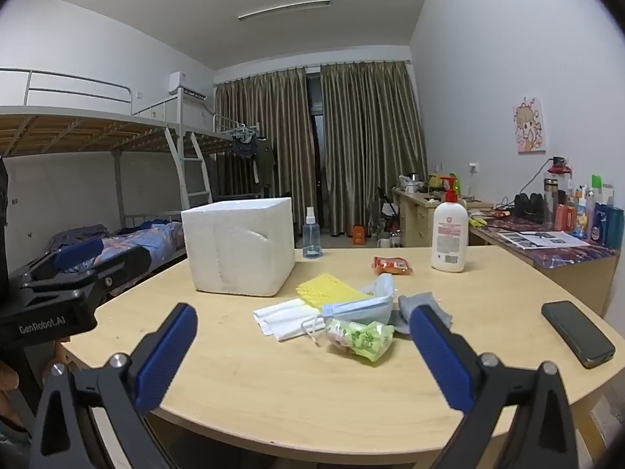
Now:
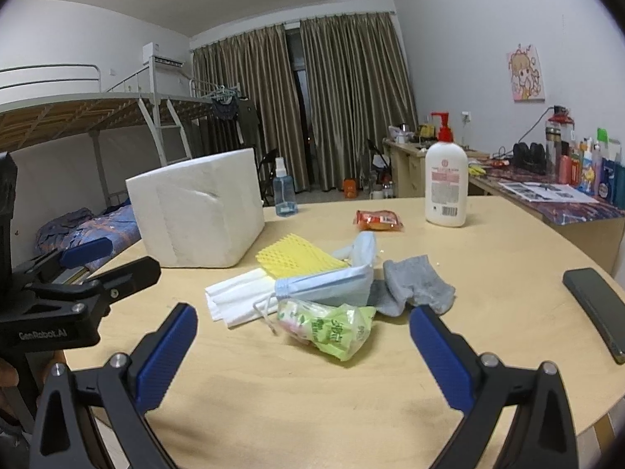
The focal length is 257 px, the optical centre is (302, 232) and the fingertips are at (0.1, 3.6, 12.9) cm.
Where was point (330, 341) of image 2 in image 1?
[363, 347]
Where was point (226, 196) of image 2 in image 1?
[273, 238]
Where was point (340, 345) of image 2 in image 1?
[371, 349]
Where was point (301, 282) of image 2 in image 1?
[341, 306]
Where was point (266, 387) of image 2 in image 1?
[316, 381]
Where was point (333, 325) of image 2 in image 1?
[366, 335]
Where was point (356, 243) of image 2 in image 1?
[379, 282]
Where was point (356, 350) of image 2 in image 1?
[382, 354]
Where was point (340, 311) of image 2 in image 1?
[371, 326]
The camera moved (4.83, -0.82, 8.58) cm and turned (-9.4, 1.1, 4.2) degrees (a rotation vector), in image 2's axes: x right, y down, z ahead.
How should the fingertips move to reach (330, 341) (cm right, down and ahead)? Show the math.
Same point in image 1: (363, 347)
Lens distortion: too large to triangulate
Depth ≈ 18.8 cm
Right of the camera ≈ 2.2 cm
Down from the camera ≈ 8.6 cm
From the fingertips = (right, down, depth) - fingertips = (2.2, 8.6, 18.8) - (0.1, 3.6, 12.9) = (2.1, 5.0, 5.9) cm
Would the fingertips close on that exact spot? no
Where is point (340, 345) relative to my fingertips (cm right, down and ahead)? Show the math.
Same point in image 1: (371, 349)
Lens distortion: too large to triangulate
Depth ≈ 18.4 cm
Right of the camera ≈ 2.9 cm
Down from the camera ≈ 8.8 cm
From the fingertips = (right, down, depth) - fingertips = (2.9, 8.8, 18.4) - (0.1, 3.6, 12.9) = (2.8, 5.2, 5.5) cm
Would the fingertips close on that exact spot? no
